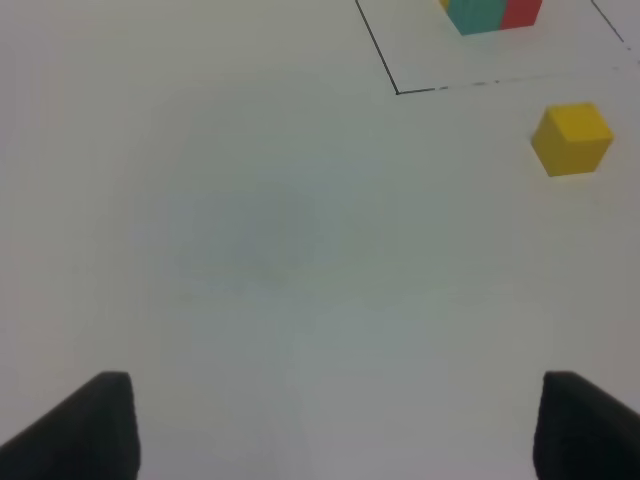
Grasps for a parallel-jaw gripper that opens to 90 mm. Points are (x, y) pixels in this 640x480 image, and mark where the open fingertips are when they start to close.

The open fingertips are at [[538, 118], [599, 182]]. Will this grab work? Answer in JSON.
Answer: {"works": true}

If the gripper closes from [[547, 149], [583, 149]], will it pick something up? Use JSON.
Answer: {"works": false, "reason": "too_narrow"}

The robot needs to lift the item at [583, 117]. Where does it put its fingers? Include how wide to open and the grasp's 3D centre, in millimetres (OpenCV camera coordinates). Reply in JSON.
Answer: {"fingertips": [[519, 149], [611, 148]], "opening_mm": 75, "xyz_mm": [193, -76, 492]}

